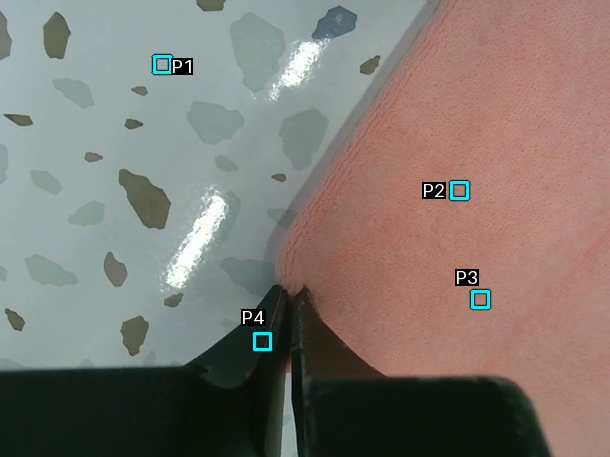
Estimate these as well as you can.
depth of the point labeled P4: 0.088 m
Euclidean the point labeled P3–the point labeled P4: 0.099 m
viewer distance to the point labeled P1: 0.125 m
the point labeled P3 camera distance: 0.148 m
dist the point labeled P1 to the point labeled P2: 0.113 m
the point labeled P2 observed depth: 0.136 m
